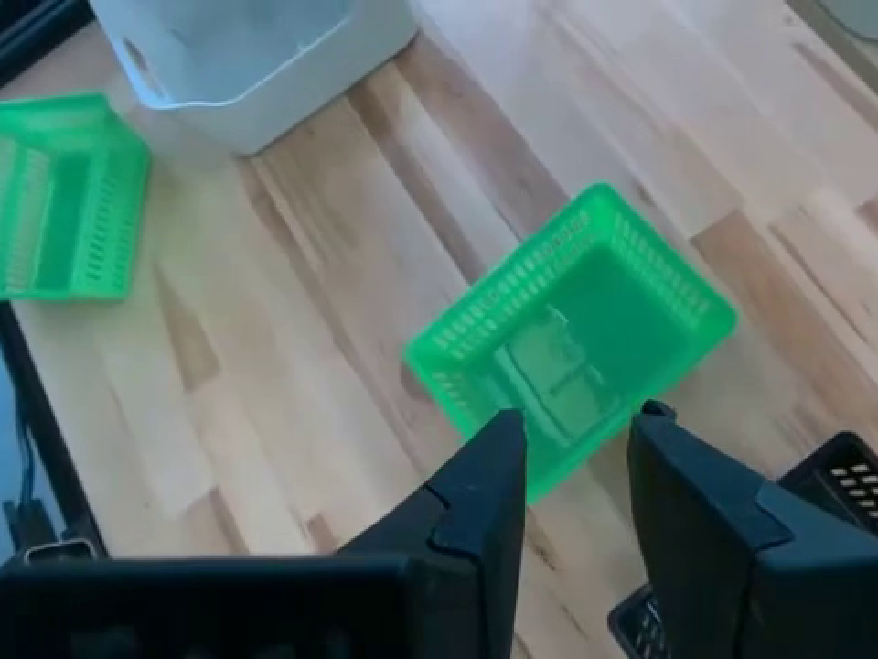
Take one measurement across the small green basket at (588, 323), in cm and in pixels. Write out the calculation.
Actual span ≈ 15.4 cm
Opposite edges: (462, 432), (672, 249)
Span in the image = √((672 − 462)² + (432 − 249)²) = 279 px
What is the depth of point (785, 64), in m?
0.394
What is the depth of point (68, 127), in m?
0.457
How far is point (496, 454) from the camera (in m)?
0.084
